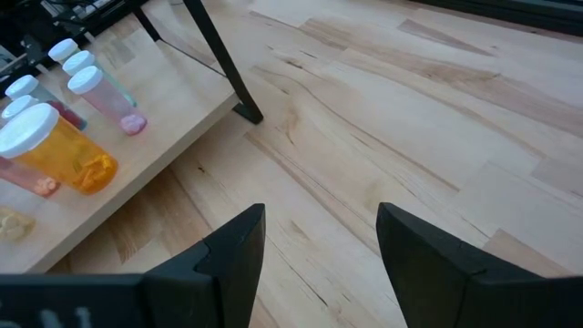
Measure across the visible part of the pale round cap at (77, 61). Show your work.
Physical size ≈ 2.7 cm
Edges: (63, 70), (92, 54)
Apparent size = √((92 − 63)² + (70 − 54)²) = 33 px
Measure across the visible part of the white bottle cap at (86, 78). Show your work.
Physical size ≈ 2.6 cm
Edges: (71, 90), (99, 70)
Apparent size = √((99 − 71)² + (90 − 70)²) = 34 px
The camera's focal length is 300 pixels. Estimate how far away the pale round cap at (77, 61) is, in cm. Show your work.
Distance = focal length × physical size / apparent size = 300 × 2.7 / 33 = 24.5 cm
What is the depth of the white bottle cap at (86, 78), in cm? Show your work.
Distance = focal length × physical size / apparent size = 300 × 2.6 / 34 = 22.9 cm
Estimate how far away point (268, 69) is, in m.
0.345
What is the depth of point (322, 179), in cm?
23.9
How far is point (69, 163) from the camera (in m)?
0.227
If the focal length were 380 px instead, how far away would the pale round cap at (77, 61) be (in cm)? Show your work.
Distance = focal length × physical size / apparent size = 380 × 2.7 / 33 = 31.1 cm
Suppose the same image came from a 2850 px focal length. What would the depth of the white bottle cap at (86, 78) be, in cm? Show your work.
Distance = focal length × physical size / apparent size = 2850 × 2.6 / 34 = 217.9 cm
